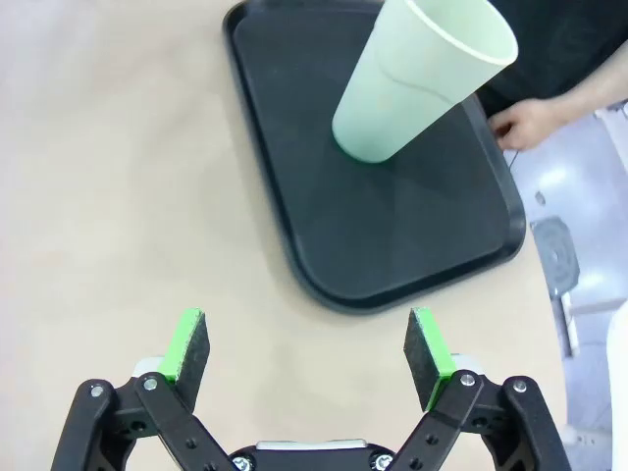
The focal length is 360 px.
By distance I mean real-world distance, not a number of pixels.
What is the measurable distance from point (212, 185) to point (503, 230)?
0.29 m

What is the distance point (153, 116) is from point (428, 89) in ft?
0.74

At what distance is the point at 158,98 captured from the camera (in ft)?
0.92

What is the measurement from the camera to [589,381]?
1.29 metres

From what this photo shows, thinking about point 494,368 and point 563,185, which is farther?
point 563,185

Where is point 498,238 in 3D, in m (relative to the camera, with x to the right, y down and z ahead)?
(0.191, -0.005, 0.336)

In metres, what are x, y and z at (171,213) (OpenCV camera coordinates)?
(-0.112, -0.024, 0.261)

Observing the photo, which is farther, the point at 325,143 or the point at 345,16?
the point at 345,16

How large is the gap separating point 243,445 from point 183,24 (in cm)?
40.2

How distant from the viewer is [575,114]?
1.197 feet

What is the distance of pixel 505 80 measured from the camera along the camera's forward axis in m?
0.41

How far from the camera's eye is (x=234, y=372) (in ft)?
0.81

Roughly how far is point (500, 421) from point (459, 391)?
18 mm

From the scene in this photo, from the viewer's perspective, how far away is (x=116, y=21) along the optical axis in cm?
29.0

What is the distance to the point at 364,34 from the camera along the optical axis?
36.2 cm

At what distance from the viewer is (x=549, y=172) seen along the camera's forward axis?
1.49m

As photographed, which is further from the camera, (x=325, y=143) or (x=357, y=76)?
(x=325, y=143)
